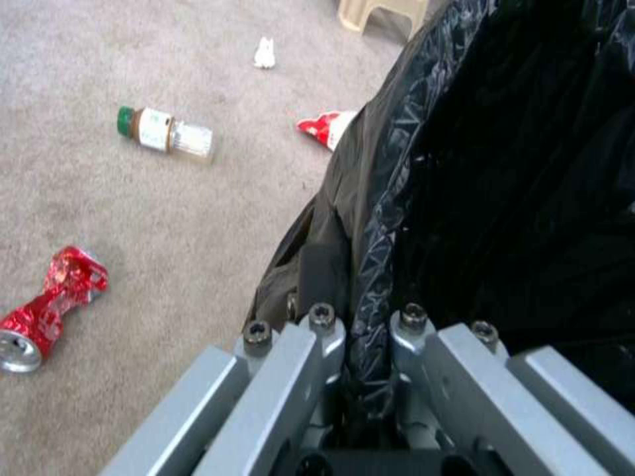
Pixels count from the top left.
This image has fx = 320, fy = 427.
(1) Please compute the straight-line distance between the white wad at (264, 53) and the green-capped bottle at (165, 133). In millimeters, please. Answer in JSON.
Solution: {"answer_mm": 397}
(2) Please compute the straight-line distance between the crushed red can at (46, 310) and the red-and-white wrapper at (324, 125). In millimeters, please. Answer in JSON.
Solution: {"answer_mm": 587}
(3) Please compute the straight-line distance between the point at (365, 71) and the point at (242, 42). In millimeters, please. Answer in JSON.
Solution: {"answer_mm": 427}
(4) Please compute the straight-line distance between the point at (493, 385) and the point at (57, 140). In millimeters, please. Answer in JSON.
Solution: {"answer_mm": 695}
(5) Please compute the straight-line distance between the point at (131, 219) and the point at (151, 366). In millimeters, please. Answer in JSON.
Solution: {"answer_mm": 198}
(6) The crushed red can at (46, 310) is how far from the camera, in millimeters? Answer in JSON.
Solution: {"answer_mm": 379}
